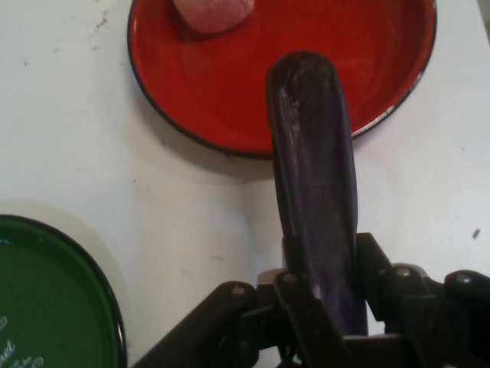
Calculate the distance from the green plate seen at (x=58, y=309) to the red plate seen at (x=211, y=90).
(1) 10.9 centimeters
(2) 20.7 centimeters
2
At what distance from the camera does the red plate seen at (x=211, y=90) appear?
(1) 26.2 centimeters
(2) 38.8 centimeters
2
